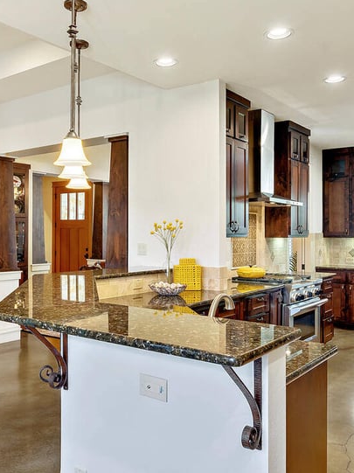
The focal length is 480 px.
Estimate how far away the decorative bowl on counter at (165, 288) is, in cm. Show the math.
Edges: (149, 285), (185, 290)
Real span ≈ 28.3 cm
Span in pixels = √((185 − 149)² + (290 − 285)²) = 36 px
Depth = focal length × real span / span in pixels = 480 × 28.3 / 36 = 377.3 cm
